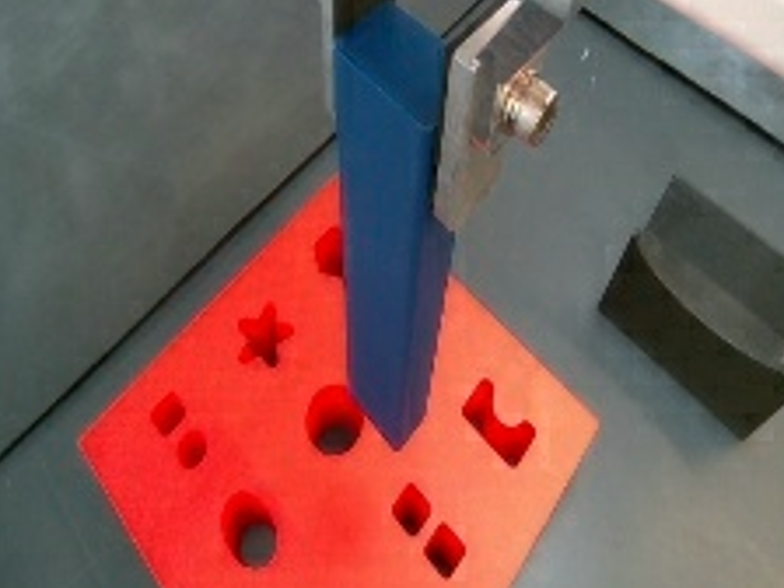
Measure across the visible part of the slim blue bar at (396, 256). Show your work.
True size ≈ 14.3 cm
Edges: (387, 5), (403, 442)
Apparent size = √((403 - 387)² + (442 - 5)²) = 437 px
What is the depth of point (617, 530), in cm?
35.5
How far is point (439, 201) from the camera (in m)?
0.135
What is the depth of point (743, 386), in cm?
35.9
